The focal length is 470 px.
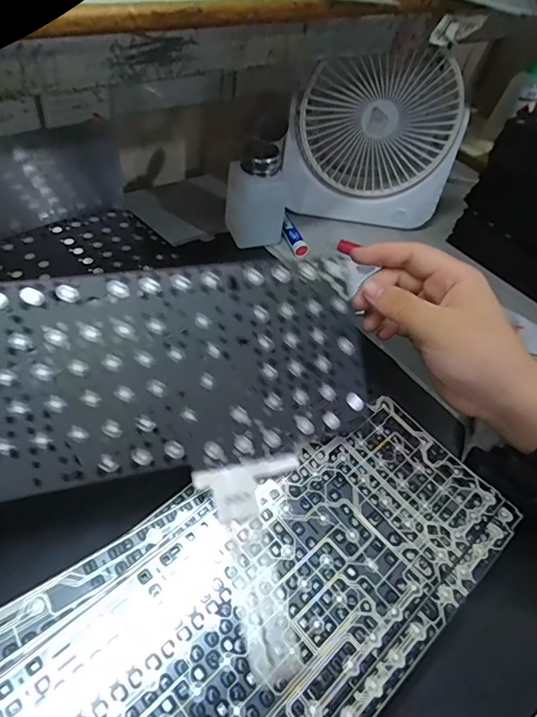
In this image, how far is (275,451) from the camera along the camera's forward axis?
30.0cm

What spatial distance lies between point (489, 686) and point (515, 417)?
157mm

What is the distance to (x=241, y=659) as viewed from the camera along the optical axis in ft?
0.80

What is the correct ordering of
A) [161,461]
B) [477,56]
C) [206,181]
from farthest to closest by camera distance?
1. [477,56]
2. [206,181]
3. [161,461]

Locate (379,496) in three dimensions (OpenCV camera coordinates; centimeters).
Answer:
(7.3, 9.1, 30.9)

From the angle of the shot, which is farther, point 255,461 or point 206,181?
point 206,181

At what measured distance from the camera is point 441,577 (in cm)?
28.0

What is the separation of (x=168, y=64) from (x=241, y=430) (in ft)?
0.70

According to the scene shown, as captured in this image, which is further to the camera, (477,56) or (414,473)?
(477,56)

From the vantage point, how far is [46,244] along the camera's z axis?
1.449ft

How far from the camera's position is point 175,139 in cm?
62.5

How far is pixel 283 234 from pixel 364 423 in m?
0.28

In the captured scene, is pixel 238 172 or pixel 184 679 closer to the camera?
pixel 184 679

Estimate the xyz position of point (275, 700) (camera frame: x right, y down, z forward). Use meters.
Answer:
(0.003, 0.169, 0.233)

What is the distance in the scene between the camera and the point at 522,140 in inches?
19.00

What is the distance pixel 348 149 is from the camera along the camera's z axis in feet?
1.78

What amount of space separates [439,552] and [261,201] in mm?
374

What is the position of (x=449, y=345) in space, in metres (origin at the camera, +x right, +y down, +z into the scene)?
(0.114, -0.008, 0.296)

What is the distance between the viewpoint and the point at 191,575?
264 mm

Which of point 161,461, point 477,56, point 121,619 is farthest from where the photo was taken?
point 477,56

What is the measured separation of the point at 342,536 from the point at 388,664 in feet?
0.23

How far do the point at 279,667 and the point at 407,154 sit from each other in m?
0.50

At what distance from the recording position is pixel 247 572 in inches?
10.57
